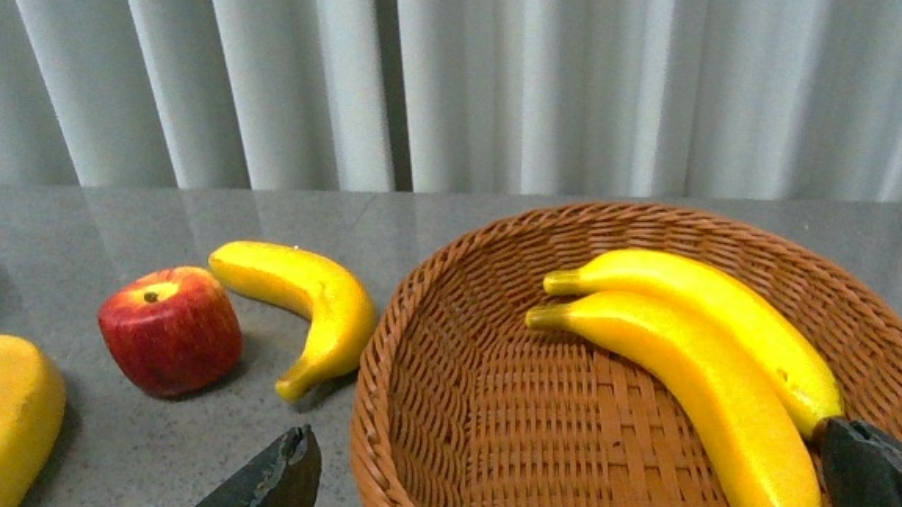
Input: Under 400mm from my fingertips to the loose apple at pixel [168, 329]? (Y/N)
Output: Y.
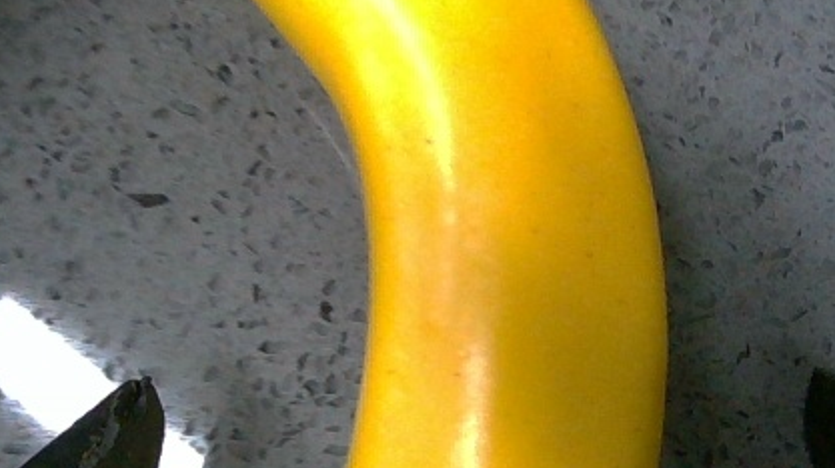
Input: Under 10mm from my fingertips to the yellow banana at pixel [455, 229]? (Y/N)
Output: N.
